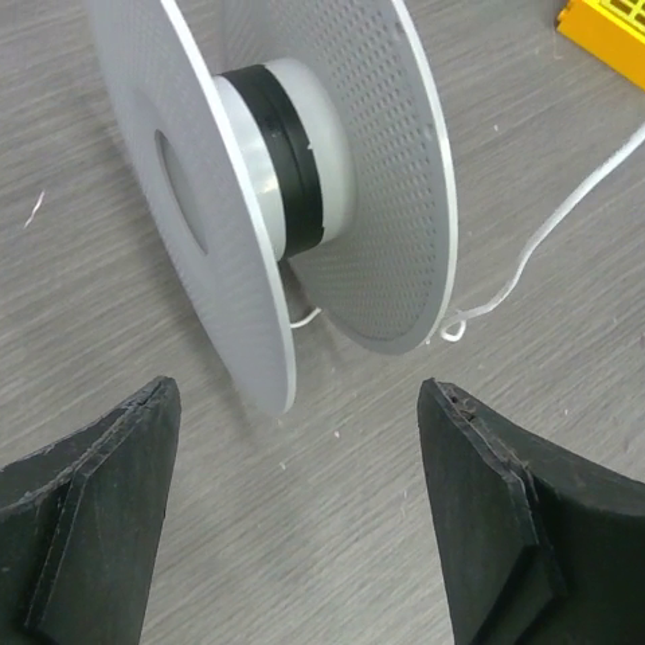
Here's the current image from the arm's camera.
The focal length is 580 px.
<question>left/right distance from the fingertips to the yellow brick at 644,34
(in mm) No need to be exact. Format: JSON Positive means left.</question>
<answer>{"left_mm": -246}</answer>
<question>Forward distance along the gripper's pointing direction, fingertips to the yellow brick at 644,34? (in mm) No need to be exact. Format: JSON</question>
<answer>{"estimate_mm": 355}</answer>
